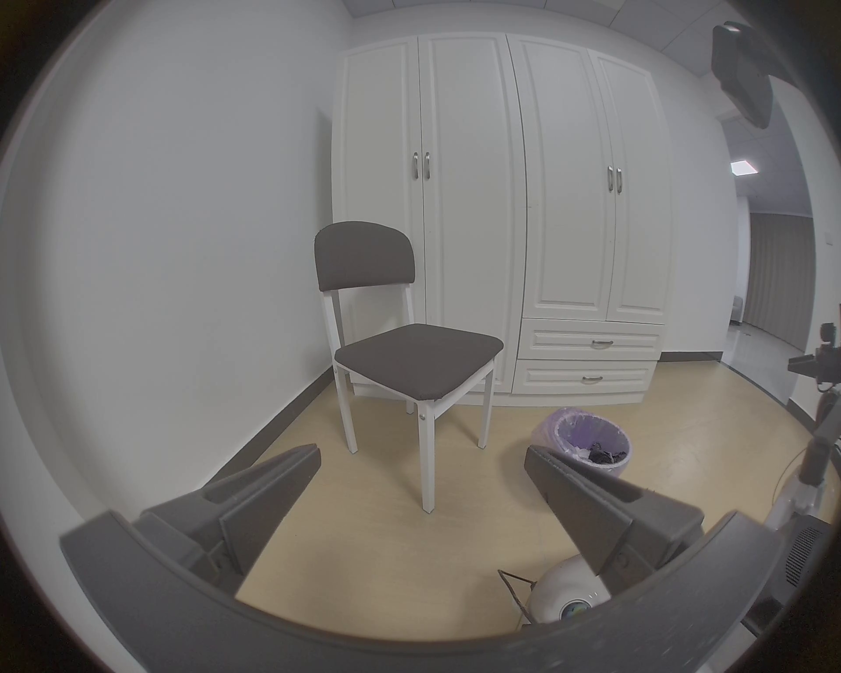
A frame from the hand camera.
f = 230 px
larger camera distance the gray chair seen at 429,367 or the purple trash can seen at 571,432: purple trash can
